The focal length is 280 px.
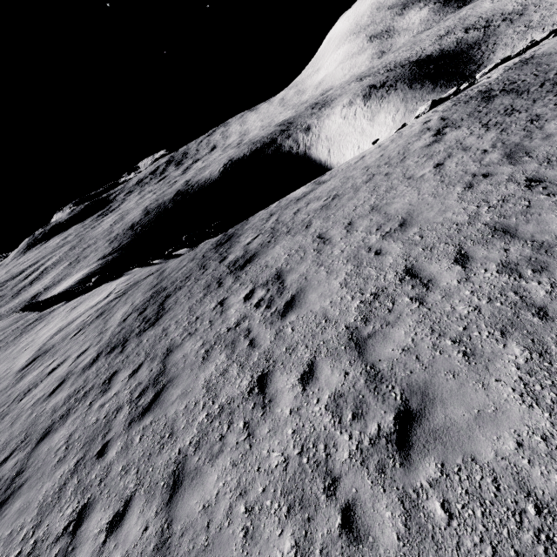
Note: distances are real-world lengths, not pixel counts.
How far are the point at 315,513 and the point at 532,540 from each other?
88.4 inches

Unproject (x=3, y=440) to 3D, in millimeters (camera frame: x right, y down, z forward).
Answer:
(-8670, 5109, 8766)

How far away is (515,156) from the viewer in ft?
27.0

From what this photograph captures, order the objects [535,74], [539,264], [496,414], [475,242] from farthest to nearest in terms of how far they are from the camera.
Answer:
[535,74], [475,242], [539,264], [496,414]

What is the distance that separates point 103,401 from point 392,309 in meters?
8.18

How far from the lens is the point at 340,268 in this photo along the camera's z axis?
7781 millimetres

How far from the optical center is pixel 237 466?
4625 mm

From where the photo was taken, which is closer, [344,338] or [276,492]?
[276,492]

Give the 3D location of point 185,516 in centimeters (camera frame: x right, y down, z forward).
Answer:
(-145, 372, 436)

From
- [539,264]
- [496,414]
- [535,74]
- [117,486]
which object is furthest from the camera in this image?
[535,74]

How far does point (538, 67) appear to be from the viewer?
540 inches

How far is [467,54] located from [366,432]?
99492 millimetres

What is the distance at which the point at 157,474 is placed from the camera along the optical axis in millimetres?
5188

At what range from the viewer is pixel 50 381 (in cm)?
1068

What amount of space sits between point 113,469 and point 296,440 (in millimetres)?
4138

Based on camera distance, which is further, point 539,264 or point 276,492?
point 539,264

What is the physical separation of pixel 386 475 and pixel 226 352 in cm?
452

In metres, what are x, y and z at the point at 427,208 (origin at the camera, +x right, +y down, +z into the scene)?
(4.38, -2.05, 8.16)

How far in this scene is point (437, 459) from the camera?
350 centimetres

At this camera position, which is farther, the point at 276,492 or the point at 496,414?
the point at 276,492

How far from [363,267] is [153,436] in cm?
630

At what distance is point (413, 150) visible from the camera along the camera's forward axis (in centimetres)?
1243

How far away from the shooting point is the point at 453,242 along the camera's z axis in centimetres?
651
